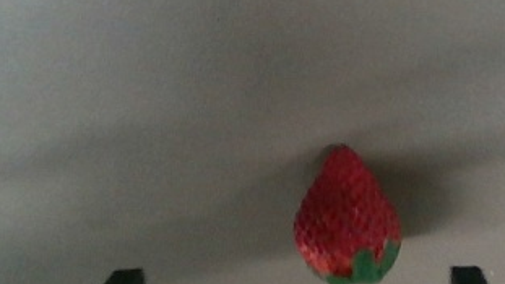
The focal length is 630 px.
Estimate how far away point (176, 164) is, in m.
0.199
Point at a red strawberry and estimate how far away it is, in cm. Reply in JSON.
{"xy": [345, 228], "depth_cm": 17.6}
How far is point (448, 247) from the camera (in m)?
0.206
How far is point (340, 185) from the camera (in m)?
0.184
